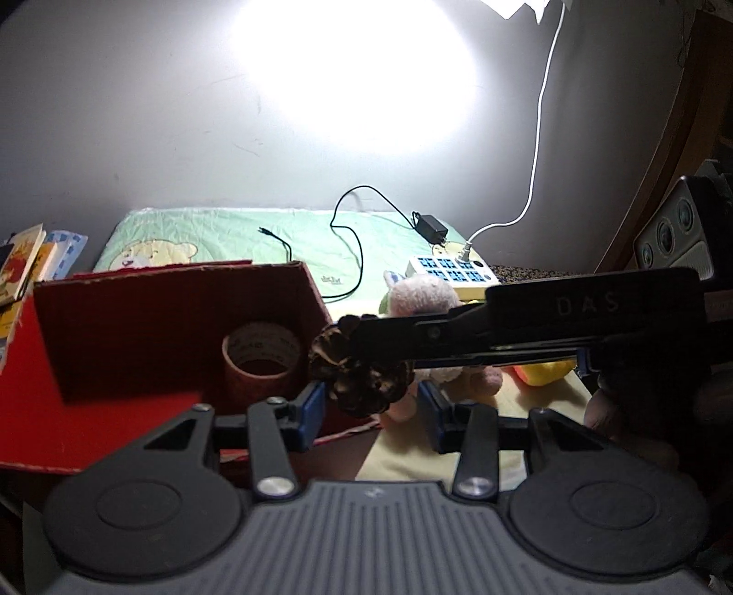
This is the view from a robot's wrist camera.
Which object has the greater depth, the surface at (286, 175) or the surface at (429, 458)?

The surface at (286, 175) sits farther back.

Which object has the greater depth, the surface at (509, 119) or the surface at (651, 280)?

The surface at (509, 119) sits farther back.

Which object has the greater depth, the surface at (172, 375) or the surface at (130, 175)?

The surface at (130, 175) sits farther back.

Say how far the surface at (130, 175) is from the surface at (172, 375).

About 18.5 inches.

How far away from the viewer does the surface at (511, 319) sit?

Somewhere near 3.2 inches.

